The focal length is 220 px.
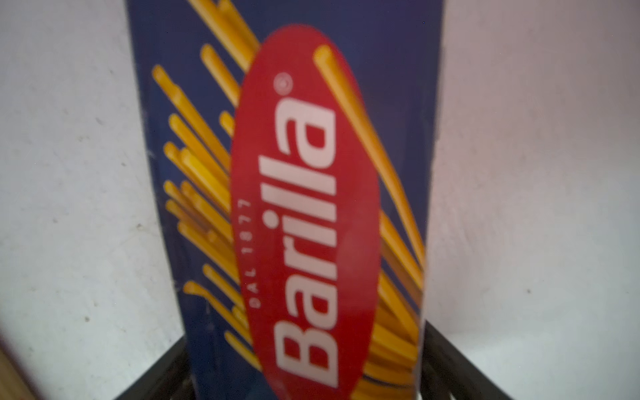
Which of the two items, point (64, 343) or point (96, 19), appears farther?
point (64, 343)

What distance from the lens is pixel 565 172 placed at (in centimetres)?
8.2

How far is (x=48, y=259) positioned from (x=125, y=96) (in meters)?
0.075

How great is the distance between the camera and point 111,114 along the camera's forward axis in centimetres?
8.1

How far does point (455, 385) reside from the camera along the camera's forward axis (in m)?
0.065

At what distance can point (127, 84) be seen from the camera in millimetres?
79

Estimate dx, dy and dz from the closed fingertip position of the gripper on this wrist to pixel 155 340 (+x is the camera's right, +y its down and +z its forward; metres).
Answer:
(-0.068, 0.010, 0.007)

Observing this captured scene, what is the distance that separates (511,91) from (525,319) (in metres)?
0.086

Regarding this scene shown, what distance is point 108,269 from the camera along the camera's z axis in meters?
0.095

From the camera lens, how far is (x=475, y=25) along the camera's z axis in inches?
2.88

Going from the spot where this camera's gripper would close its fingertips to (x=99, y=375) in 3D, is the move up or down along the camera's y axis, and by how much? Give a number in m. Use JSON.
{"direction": "down", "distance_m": 0.028}

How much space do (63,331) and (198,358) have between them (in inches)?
3.43

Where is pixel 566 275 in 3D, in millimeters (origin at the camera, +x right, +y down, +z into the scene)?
(104, 28, 90)

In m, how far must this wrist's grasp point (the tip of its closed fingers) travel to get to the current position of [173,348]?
0.048

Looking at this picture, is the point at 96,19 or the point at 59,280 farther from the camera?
the point at 59,280

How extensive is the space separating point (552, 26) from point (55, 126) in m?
0.175

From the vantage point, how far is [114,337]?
10.2 cm

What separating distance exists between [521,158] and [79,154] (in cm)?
16.4

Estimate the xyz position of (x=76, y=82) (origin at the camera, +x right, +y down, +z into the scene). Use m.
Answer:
(-0.082, -0.039, 0.080)

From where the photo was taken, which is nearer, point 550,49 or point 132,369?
point 550,49

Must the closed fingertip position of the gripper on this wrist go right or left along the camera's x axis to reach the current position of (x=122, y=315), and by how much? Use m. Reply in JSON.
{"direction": "left", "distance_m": 0.081}

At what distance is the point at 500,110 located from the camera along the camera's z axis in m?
0.078

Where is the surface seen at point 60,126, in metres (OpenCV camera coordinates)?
(-0.091, -0.025, 0.083)

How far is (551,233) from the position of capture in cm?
8.7
